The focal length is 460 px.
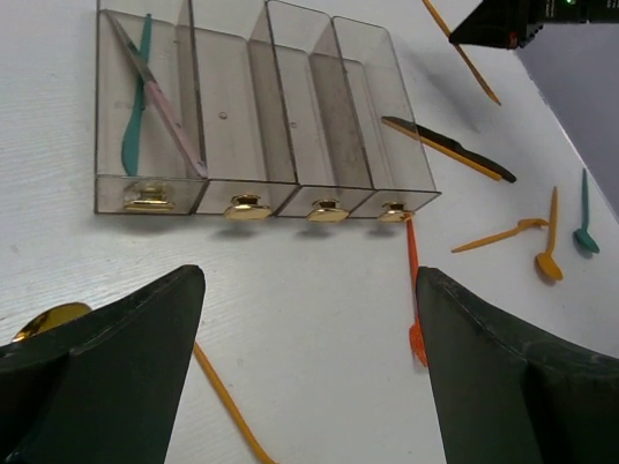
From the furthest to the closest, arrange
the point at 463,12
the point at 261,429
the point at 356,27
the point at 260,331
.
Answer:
the point at 463,12, the point at 356,27, the point at 260,331, the point at 261,429

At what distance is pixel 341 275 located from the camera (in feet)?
1.472

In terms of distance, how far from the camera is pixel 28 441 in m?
0.066

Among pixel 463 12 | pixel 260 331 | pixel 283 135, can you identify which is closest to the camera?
pixel 260 331

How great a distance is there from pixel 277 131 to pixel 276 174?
0.043 meters

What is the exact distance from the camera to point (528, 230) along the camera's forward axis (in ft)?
1.956

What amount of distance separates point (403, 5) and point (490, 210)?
0.347 metres

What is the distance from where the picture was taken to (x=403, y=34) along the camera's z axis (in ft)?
2.134

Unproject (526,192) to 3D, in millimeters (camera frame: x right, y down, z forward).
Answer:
(305, -56, 626)

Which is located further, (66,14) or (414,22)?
(414,22)

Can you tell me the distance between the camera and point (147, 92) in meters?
0.399

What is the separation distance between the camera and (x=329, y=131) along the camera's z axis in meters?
0.498

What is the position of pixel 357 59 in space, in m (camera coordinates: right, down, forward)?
(0.062, -0.222, 0.578)

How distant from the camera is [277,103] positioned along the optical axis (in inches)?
17.24

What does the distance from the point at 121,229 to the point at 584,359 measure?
0.367m

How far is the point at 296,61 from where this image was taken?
53.6 centimetres

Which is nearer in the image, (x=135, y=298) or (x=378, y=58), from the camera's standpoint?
(x=135, y=298)

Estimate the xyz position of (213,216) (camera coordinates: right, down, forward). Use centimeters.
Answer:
(-8.8, -1.4, 41.6)

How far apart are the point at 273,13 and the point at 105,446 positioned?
486 millimetres

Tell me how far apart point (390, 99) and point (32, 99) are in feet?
1.189

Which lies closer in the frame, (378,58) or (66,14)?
(66,14)

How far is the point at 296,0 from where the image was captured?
1.905 feet

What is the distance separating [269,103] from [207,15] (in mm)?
119
